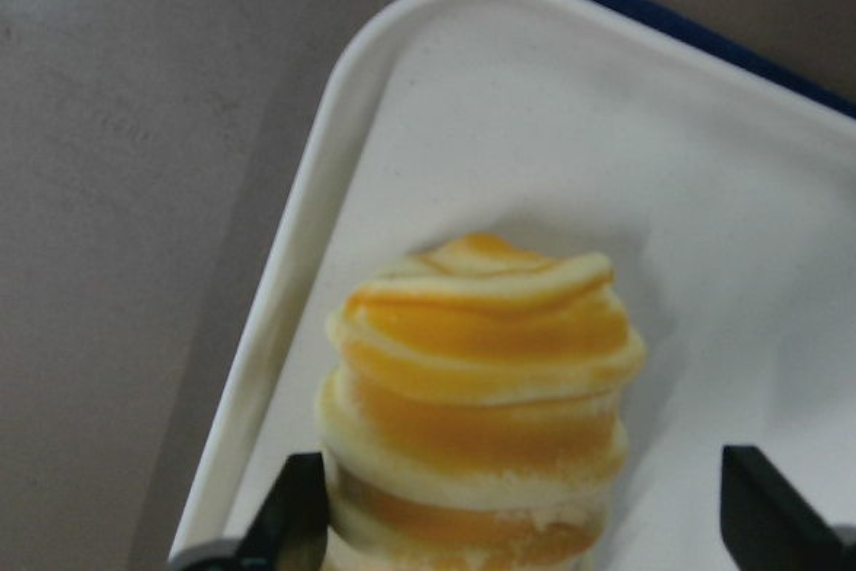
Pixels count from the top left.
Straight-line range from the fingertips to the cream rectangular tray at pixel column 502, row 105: 85 mm.
